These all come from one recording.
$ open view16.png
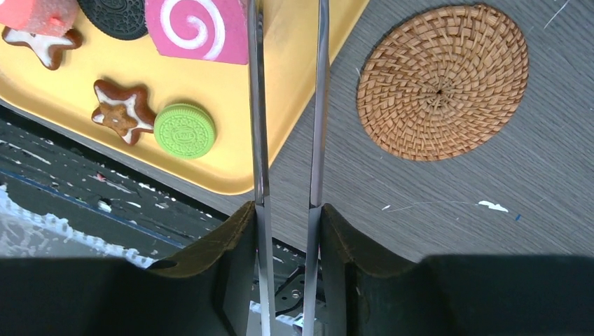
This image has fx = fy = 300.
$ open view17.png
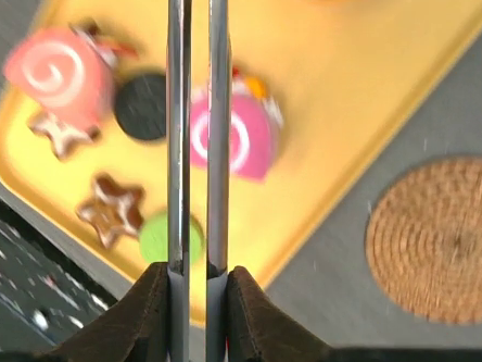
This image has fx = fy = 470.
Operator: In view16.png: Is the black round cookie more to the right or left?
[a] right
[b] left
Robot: b
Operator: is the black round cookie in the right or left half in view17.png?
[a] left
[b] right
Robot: a
